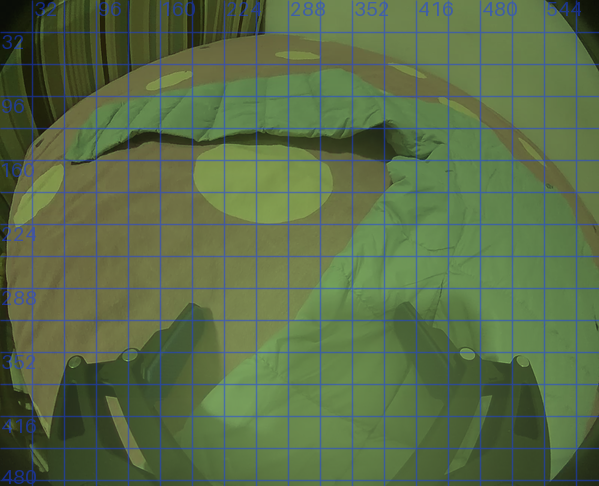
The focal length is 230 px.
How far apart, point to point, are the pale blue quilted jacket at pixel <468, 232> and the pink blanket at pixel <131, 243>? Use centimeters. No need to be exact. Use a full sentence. The distance from the pale blue quilted jacket at pixel <468, 232> to the pink blanket at pixel <131, 243> is 22 cm.
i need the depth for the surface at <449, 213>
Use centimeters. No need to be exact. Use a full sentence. The distance from the camera to the surface at <449, 213> is 13 cm.
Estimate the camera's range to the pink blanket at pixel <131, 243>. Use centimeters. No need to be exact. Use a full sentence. The distance between the lens and the pink blanket at pixel <131, 243> is 12 cm.
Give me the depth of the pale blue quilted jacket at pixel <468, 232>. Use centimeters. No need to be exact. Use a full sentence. From the lens, the pale blue quilted jacket at pixel <468, 232> is about 12 cm away.
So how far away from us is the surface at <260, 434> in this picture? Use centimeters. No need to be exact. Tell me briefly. The surface at <260, 434> sits 7 cm from the camera.
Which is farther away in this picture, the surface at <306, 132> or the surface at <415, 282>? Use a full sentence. Comparing how far the surface at <306, 132> and the surface at <415, 282> are from the camera, the farther is the surface at <306, 132>.
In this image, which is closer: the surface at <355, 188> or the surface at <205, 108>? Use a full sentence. Measured from the camera, the closer of the surface at <355, 188> and the surface at <205, 108> is the surface at <355, 188>.
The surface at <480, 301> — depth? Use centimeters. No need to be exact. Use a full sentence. The surface at <480, 301> lies at roughly 10 cm from the camera.
